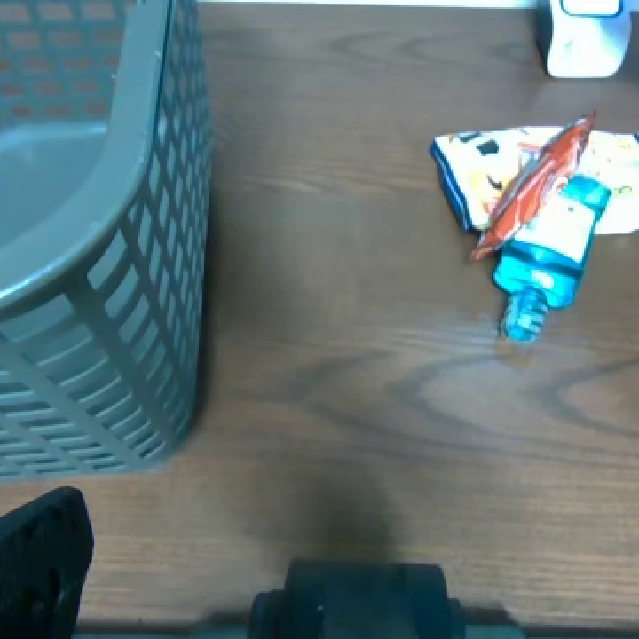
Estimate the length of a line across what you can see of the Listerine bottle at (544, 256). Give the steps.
Actual span ≈ 6.7 cm
Endpoints: (505, 243), (583, 270)
Apparent span = √((583 - 505)² + (270 - 243)²) = 83 px
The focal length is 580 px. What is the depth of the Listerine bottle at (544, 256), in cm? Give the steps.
Distance = focal length × actual span / apparent span = 580 × 6.7 / 83 = 46.8 cm
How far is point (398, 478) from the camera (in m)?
0.415
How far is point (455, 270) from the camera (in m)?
0.515
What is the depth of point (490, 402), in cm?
44.9
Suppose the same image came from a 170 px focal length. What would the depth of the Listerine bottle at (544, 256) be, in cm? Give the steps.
Distance = focal length × actual span / apparent span = 170 × 6.7 / 83 = 13.7 cm
